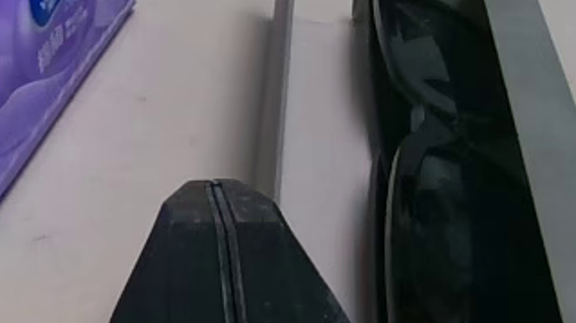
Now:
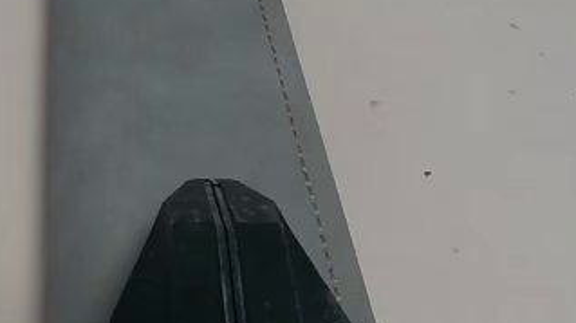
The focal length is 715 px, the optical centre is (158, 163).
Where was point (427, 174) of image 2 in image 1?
out of view
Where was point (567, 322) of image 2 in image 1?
out of view
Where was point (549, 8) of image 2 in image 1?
out of view
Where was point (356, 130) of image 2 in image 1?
out of view
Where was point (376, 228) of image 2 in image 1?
out of view
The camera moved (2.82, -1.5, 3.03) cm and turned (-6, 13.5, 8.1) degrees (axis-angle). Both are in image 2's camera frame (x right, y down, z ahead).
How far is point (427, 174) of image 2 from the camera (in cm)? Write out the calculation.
Same point in image 1: out of view, so can't triangulate
Depth by eye ≈ 17.2 cm
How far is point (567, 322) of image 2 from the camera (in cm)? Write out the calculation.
Same point in image 1: out of view, so can't triangulate
Depth by eye ≈ 14.7 cm
